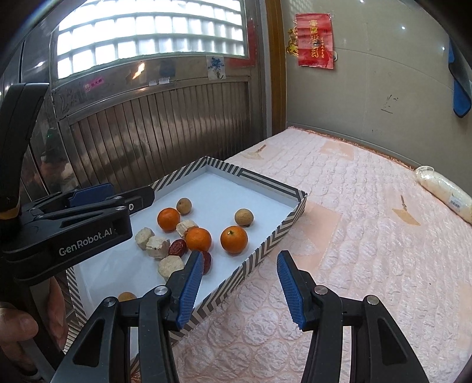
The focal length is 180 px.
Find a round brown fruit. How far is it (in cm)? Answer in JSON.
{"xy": [243, 217], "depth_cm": 23.8}
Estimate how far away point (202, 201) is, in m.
0.298
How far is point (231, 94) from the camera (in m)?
0.529
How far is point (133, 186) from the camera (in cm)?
39.5
